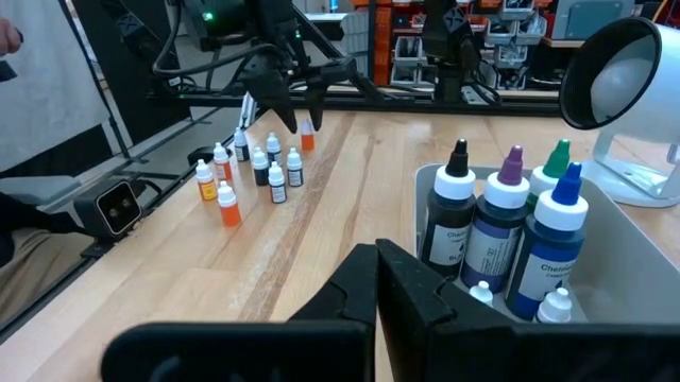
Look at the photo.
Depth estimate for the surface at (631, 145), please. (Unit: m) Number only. 0.507
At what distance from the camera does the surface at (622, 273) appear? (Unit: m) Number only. 0.222
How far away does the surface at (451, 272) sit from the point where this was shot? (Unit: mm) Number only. 278
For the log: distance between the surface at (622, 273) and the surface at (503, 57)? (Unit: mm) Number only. 2123
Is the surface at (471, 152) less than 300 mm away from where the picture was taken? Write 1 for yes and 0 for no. 0
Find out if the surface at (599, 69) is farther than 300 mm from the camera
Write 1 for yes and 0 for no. 1
